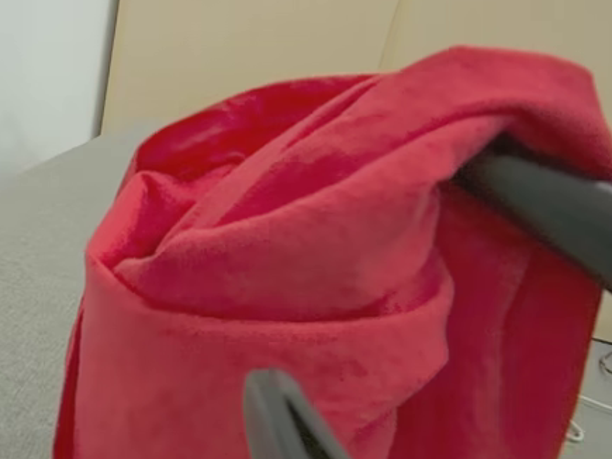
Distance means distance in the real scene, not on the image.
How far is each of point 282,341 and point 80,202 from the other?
533 mm

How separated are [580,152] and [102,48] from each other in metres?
1.525

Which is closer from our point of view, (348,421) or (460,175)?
(348,421)

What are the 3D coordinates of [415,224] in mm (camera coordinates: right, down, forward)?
(24, 0, 175)

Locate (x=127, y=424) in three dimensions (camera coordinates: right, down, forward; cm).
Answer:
(-4.5, 5.1, 17.4)

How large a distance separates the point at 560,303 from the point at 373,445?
0.207ft

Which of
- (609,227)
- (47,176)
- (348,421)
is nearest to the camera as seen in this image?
(348,421)

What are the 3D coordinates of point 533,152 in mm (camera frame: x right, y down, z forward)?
(54, -18, 199)

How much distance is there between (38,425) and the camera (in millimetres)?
355

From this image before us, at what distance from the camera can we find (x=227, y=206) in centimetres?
17.5

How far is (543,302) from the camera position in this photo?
0.672 feet

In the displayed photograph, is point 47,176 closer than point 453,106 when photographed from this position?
No

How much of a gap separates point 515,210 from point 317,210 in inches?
2.42

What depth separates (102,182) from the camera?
717 millimetres

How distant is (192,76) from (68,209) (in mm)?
902

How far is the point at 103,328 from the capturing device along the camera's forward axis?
17.0cm

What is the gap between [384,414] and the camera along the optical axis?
0.573ft

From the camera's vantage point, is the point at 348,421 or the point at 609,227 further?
the point at 609,227

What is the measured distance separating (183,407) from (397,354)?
0.051m

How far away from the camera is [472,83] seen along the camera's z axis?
185 millimetres

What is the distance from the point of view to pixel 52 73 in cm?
133.4

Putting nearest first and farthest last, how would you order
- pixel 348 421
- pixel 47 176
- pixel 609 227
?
pixel 348 421 < pixel 609 227 < pixel 47 176

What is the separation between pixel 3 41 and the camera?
1.107 m
